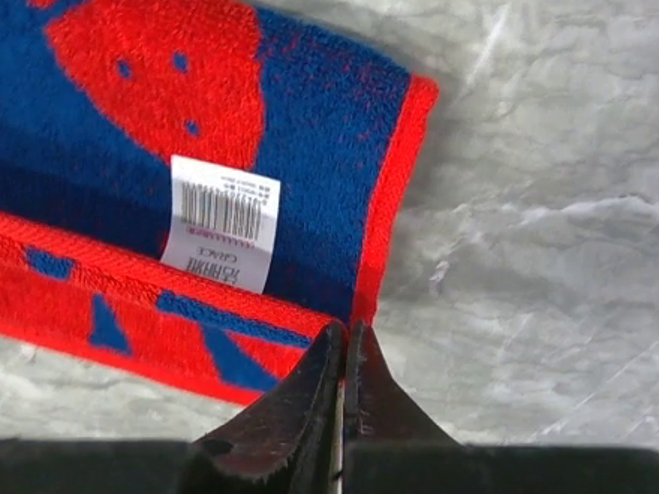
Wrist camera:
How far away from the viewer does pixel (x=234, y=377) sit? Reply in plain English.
The depth of pixel (x=234, y=377) is 190 millimeters.
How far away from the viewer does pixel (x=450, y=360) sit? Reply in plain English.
The depth of pixel (x=450, y=360) is 189 millimeters.
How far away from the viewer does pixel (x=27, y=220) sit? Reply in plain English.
The depth of pixel (x=27, y=220) is 157 millimeters.
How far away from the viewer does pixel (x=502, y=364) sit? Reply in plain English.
The depth of pixel (x=502, y=364) is 187 millimeters.
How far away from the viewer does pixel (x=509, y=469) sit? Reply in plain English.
The depth of pixel (x=509, y=469) is 32 millimeters.
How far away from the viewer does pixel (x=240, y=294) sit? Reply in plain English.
The depth of pixel (x=240, y=294) is 157 millimeters.
